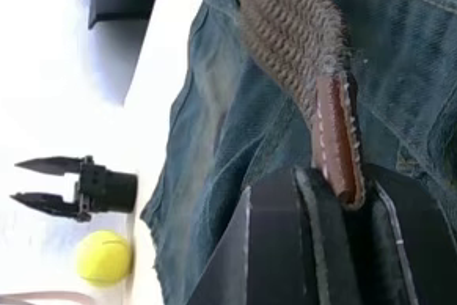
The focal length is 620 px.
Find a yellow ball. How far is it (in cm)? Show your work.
Position in the image: (104, 250)
Endpoints: (104, 230), (104, 285)
Apparent span = 285 - 230 = 55 px
True span: about 6.3 cm
Depth = focal length * true span / apparent span = 620 * 6.3 / 55 = 71.0 cm
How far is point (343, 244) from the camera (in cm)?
7.1
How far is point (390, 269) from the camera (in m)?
0.069
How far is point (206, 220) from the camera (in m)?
0.294
